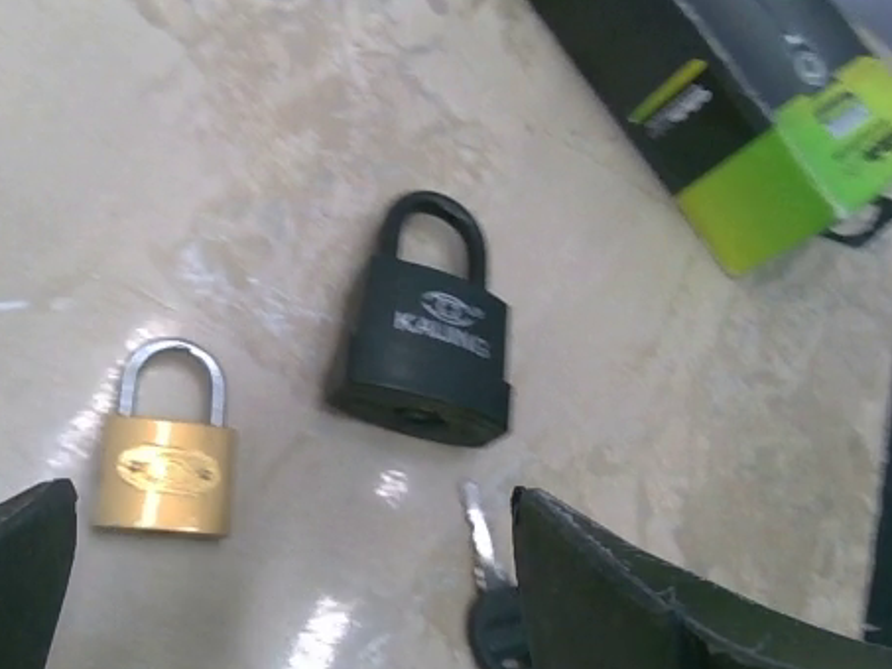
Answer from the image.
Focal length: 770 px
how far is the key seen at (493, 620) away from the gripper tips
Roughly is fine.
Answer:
115 mm
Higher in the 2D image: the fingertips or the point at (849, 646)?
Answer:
the fingertips
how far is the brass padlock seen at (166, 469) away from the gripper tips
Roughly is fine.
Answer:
72 mm
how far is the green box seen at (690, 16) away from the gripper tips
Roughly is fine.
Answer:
266 mm
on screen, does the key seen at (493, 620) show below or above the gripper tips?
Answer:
below
